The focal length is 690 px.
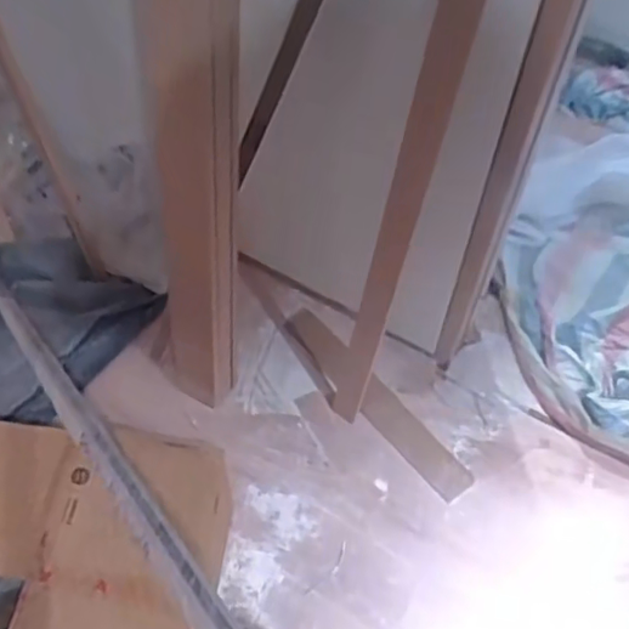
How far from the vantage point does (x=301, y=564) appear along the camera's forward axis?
1.297 meters

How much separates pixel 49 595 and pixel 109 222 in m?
0.829

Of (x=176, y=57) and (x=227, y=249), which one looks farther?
(x=227, y=249)

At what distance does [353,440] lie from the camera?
4.655 ft

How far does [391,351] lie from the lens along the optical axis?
1.518 metres

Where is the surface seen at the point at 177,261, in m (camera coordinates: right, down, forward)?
(-0.257, -0.099, 1.299)

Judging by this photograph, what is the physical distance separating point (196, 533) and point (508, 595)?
0.596m

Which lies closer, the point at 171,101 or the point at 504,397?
the point at 171,101

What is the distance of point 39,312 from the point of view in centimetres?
146.6

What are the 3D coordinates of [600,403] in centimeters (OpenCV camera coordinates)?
(57.8, 18.0, 141.9)

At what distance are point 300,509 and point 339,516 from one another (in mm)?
76

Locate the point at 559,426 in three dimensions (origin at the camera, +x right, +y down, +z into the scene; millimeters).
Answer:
(501, 230, 1435)

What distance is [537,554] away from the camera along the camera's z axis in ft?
4.350

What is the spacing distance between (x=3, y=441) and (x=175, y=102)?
24.75 inches

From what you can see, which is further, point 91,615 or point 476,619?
point 476,619

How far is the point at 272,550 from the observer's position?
130.3cm

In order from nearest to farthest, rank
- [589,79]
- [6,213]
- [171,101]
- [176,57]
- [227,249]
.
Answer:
[176,57] → [171,101] → [227,249] → [6,213] → [589,79]

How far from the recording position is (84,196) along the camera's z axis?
151.3cm

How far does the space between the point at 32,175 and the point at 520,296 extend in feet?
3.754

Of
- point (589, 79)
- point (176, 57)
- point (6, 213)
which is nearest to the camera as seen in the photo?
point (176, 57)

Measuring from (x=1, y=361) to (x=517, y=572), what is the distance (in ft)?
3.645

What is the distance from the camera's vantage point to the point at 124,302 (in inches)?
58.95

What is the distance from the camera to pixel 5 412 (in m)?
1.431
